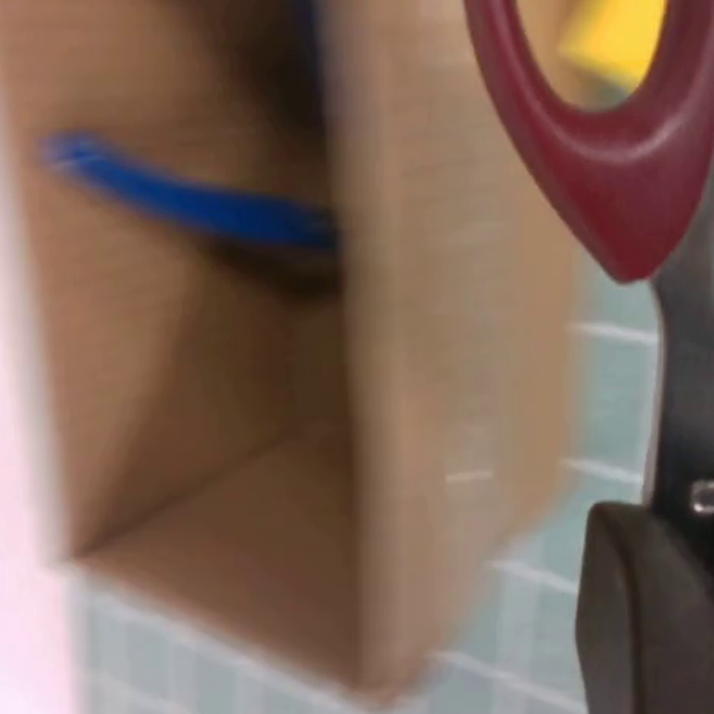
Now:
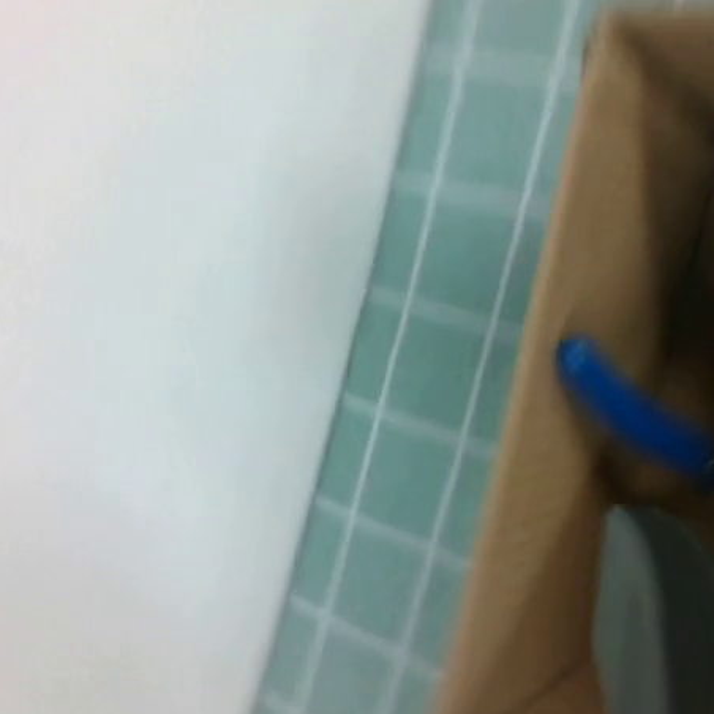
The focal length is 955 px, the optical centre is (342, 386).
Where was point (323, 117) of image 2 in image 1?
out of view
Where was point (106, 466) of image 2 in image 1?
out of view
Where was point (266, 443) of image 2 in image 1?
[3, 275]
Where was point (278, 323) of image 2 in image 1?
out of view
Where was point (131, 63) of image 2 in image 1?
out of view
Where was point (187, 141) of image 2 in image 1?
out of view
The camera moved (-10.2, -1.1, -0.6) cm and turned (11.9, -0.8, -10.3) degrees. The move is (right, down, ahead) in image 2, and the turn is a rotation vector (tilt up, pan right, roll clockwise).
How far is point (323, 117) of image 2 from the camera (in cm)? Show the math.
In image 1: out of view, so can't triangulate
Depth ≈ 38.7 cm
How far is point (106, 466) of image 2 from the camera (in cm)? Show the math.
In image 1: out of view, so can't triangulate
Depth ≈ 35.3 cm
